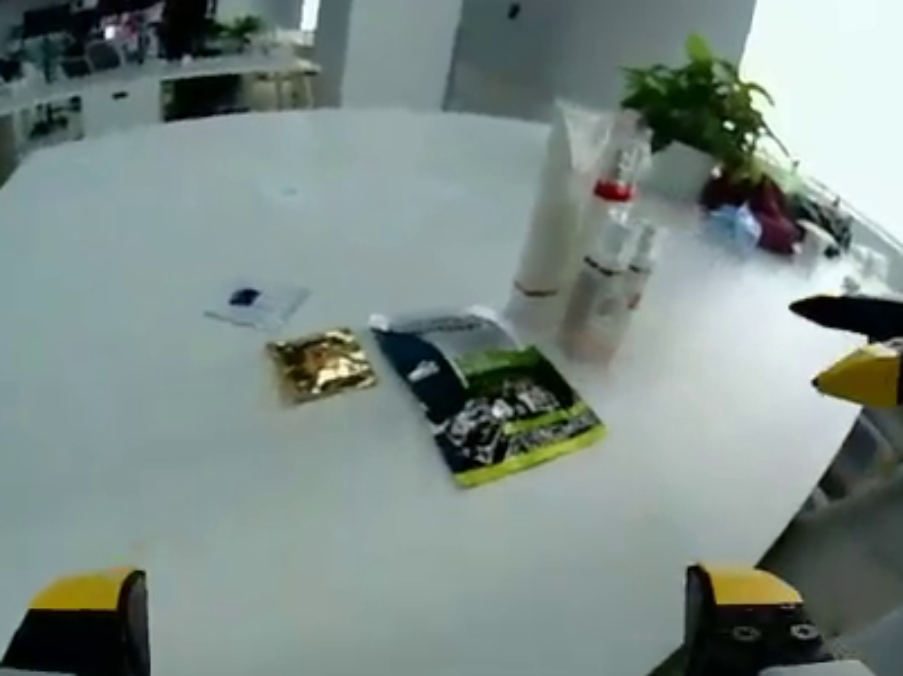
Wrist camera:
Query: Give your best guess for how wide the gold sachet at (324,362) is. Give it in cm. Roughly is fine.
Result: 6
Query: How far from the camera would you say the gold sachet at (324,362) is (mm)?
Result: 326
